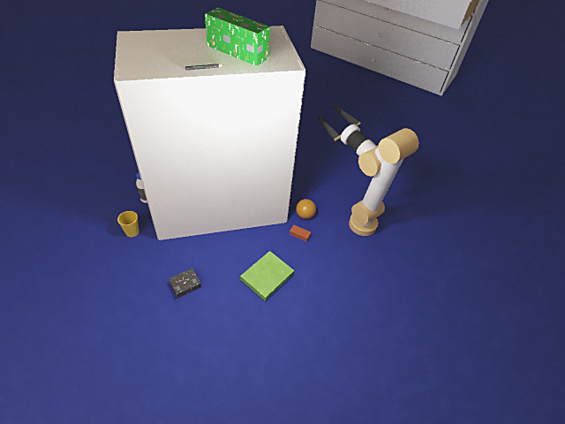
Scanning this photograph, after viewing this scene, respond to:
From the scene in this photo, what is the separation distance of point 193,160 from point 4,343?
808 mm

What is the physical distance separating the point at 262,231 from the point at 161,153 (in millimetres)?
534

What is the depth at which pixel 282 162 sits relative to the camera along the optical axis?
1.352 m

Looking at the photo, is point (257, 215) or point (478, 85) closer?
point (257, 215)

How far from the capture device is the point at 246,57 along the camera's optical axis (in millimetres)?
1100

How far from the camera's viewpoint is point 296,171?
181.2 centimetres

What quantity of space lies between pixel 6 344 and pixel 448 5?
7.145 feet

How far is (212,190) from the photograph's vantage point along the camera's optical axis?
4.505ft

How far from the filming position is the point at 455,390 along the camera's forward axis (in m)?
1.213

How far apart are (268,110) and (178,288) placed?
26.23 inches

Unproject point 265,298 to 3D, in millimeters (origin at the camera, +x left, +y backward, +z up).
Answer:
(59, -1353, -296)

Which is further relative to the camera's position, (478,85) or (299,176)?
(478,85)

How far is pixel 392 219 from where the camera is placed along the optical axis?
166.0 centimetres

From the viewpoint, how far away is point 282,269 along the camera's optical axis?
4.685 feet

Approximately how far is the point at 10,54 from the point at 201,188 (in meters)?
1.824

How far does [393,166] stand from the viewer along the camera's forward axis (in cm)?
131.2

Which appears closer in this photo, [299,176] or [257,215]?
[257,215]

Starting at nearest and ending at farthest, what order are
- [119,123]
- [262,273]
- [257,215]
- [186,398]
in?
[186,398]
[262,273]
[257,215]
[119,123]

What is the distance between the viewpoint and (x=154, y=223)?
1.433 metres

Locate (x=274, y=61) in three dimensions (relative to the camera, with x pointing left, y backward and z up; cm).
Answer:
(2.4, -112.5, 43.0)

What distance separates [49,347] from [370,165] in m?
1.180

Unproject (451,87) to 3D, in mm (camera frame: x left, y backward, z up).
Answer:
(-1033, -2407, 764)

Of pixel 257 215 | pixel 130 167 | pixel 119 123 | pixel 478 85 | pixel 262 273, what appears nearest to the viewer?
pixel 262 273
